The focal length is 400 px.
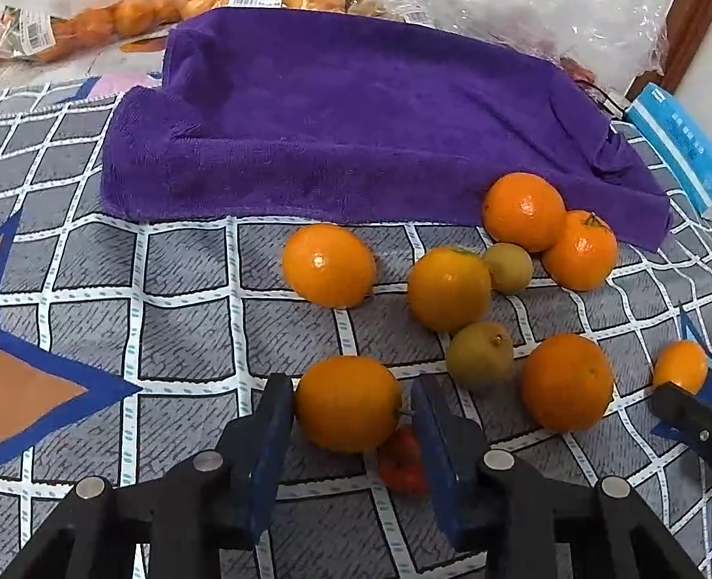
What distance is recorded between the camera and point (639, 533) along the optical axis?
0.049 m

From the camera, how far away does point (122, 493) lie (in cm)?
6.6

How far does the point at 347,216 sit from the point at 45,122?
218 mm

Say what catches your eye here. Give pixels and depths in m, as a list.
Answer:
- small red fruit (402, 463): 0.115 m
- orange (347, 403): 0.110 m

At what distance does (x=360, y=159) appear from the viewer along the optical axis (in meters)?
0.166

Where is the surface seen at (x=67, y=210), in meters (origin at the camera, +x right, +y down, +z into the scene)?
(-0.141, -0.038, 0.156)

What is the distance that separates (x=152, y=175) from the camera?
14.8 centimetres

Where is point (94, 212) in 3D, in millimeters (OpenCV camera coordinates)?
(-119, -35, 153)

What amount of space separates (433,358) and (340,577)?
9.1 centimetres

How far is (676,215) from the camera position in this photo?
0.278 metres

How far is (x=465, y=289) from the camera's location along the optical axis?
0.148 meters

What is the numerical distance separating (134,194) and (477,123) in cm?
23.6

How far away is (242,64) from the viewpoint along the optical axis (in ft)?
0.809

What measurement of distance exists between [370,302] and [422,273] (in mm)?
25

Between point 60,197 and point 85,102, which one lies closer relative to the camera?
point 60,197

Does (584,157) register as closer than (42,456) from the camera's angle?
No

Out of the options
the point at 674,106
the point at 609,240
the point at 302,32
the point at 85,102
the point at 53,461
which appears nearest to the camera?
the point at 53,461

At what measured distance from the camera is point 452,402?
146mm
